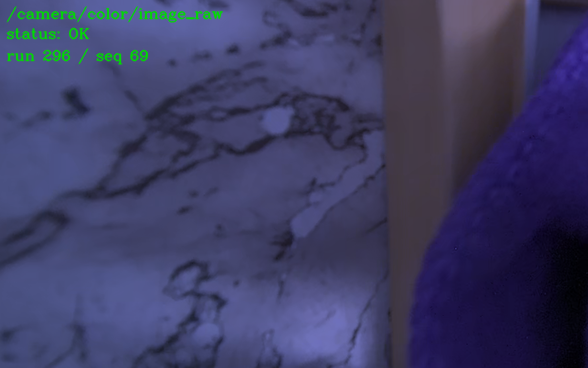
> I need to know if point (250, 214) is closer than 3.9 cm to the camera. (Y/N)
N
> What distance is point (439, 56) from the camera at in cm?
around 6.4 cm
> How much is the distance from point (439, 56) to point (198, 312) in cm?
around 5.3 cm
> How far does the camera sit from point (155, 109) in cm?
around 7.1 cm
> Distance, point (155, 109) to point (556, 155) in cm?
around 5.9 cm
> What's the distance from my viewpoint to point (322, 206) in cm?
around 8.0 cm
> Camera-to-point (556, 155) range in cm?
around 6.1 cm
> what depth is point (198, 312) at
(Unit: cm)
around 7.8 cm
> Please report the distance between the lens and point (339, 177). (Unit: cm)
around 8.0 cm
